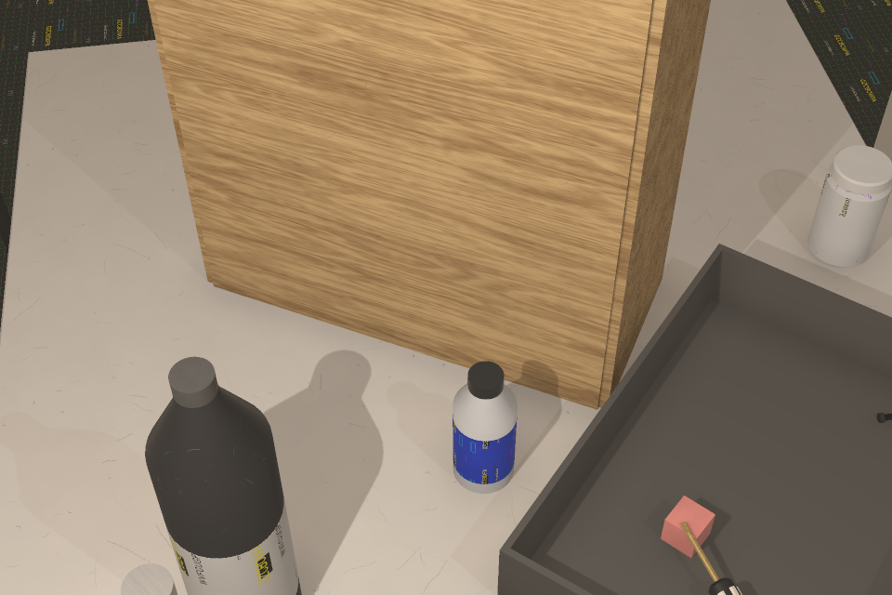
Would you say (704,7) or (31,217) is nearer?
(704,7)

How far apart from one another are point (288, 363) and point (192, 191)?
7.37 inches

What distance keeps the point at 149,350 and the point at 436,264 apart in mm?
310

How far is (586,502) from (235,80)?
1.545ft

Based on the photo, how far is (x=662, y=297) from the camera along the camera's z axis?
1.293 m

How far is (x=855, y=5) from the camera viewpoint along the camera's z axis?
3049 millimetres

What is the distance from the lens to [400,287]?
1.188 m

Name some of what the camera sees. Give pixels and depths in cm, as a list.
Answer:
- bottle [220,489]: 86.5 cm

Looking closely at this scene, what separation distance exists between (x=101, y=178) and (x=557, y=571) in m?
0.678

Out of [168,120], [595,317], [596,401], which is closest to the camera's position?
[595,317]

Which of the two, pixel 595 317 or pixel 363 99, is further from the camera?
pixel 595 317

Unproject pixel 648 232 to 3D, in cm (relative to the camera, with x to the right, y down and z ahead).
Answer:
(17.3, -5.5, 110.8)

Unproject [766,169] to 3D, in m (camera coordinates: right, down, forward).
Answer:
(0.351, -0.140, 1.416)

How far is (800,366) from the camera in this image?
1229mm

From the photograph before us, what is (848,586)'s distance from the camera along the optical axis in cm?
107.4

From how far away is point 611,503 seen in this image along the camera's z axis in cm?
112.9

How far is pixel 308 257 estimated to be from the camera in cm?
121.1

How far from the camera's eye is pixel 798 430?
117.9 cm
